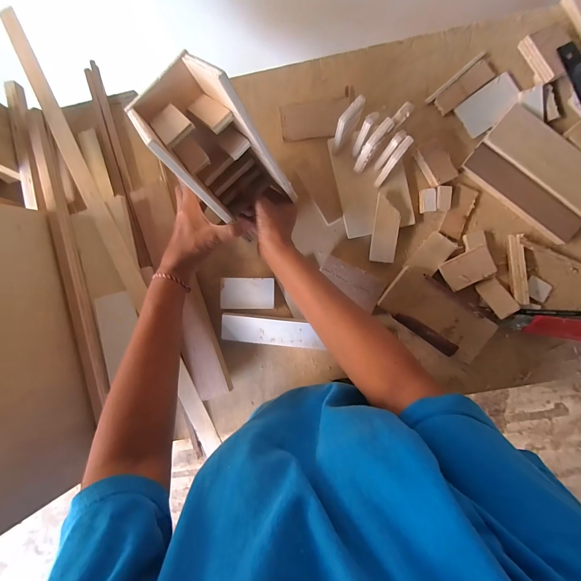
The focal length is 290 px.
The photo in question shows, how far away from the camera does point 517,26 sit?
431 mm

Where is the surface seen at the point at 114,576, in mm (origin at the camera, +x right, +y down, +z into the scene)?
(-112, 181, 186)

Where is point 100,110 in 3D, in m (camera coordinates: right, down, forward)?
(-0.293, -0.277, 0.454)

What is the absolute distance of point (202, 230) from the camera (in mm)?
357

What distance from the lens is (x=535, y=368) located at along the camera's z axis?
1.380 feet

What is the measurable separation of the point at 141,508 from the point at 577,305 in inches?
23.34

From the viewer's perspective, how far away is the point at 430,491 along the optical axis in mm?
176

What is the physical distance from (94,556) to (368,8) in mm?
1171

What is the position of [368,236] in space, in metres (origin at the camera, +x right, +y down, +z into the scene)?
(0.115, -0.080, 0.435)

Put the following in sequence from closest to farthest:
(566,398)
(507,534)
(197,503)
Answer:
(507,534) → (197,503) → (566,398)

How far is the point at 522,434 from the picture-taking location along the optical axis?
1233mm

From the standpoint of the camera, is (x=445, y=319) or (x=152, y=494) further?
(x=445, y=319)

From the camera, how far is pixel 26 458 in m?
0.363

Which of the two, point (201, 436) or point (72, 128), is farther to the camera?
point (72, 128)

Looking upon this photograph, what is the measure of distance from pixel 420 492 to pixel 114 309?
422 mm

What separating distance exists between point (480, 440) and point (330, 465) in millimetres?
114

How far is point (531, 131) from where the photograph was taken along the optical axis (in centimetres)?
40.1

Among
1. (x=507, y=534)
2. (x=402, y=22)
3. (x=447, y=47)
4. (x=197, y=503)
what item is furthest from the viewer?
(x=402, y=22)

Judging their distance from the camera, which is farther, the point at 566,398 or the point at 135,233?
the point at 566,398

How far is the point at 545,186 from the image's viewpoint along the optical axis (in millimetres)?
400

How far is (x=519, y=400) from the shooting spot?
1230mm

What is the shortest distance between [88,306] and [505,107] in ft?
2.200

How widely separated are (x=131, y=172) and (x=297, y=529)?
0.500m
